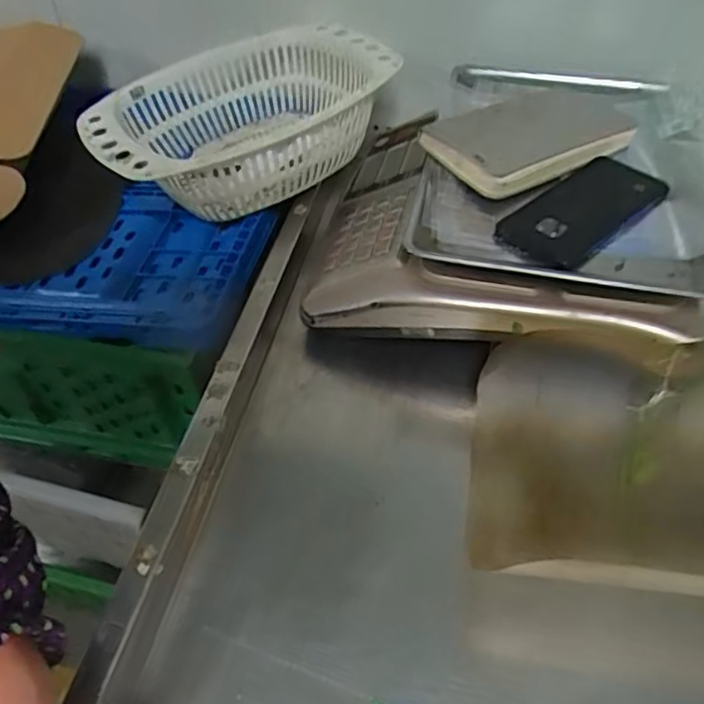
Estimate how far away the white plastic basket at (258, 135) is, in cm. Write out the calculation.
Edge pixels: (112, 172), (402, 57)
Real size across the view ~ 31.8 cm
Size in the image = sqrt((402 - 112)**2 + (172 - 57)**2) = 312 px
Focal length ~ 620 px
Distance from the camera = focal length * real size / size in the image = 620 * 31.8 / 312 = 63.2 cm
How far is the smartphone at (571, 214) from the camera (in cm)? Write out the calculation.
Edge pixels: (494, 235), (668, 187)
Real size across the view ~ 15.2 cm
Size in the image = sqrt((668 - 494)**2 + (235 - 187)**2) = 180 px
Distance from the camera = focal length * real size / size in the image = 620 * 15.2 / 180 = 52.4 cm
